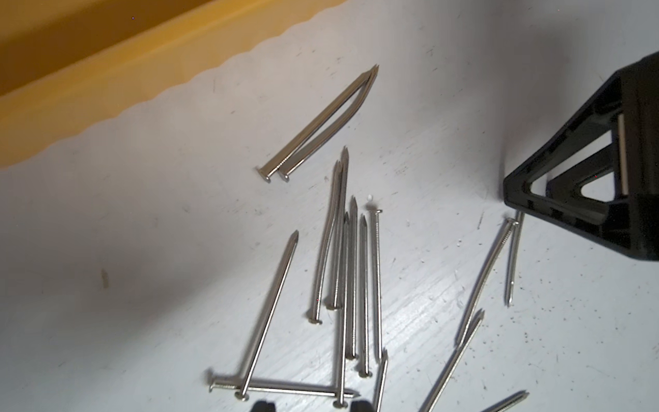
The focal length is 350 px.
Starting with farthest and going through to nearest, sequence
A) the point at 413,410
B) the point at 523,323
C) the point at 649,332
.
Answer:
1. the point at 649,332
2. the point at 523,323
3. the point at 413,410

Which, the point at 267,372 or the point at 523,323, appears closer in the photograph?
the point at 267,372

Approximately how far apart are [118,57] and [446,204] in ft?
0.525

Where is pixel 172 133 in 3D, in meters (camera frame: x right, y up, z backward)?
(-0.070, 0.030, -0.153)

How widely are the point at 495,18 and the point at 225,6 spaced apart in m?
0.169

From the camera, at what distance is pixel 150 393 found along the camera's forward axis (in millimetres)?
147

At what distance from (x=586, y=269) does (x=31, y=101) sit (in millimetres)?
273

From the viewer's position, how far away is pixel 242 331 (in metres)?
0.159

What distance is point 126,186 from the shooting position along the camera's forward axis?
0.147m

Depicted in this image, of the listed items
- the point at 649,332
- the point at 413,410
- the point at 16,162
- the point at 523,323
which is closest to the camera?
the point at 16,162

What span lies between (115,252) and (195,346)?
0.052 metres

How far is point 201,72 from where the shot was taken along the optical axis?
0.516ft

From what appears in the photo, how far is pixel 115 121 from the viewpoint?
14.7 centimetres

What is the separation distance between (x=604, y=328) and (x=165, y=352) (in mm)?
255

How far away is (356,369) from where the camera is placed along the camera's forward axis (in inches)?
6.86

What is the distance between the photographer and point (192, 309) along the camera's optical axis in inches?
6.04

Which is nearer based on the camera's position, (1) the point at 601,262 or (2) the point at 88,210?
(2) the point at 88,210

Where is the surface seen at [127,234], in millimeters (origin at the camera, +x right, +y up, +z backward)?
(-87, -12, -147)

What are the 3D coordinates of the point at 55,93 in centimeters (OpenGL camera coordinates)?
(-6.8, 2.6, -8.5)

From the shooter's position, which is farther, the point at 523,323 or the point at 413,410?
the point at 523,323

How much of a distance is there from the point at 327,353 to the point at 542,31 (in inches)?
8.32

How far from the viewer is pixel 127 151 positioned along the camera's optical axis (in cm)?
14.8

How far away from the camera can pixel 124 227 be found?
0.147m
